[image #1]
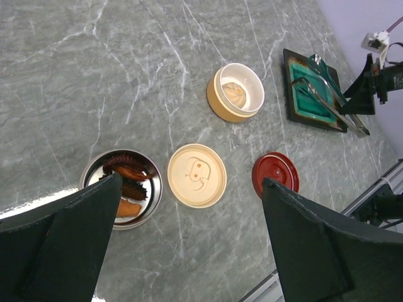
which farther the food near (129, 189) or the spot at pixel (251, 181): The spot at pixel (251, 181).
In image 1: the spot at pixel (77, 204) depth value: 0.099 metres.
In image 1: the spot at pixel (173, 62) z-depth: 0.506 metres.
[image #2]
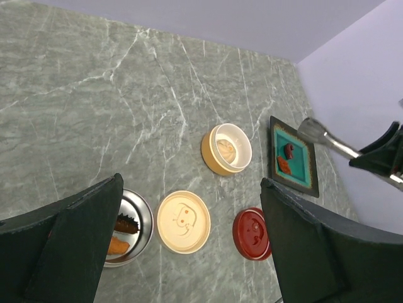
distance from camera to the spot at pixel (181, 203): 0.488 metres.
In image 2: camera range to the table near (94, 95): 0.469 metres.
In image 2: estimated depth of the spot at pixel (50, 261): 0.080 metres.
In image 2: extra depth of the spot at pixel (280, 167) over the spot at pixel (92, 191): 0.580 metres.
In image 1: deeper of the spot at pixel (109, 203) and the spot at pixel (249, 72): The spot at pixel (249, 72).
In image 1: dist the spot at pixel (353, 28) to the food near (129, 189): 0.917 metres.
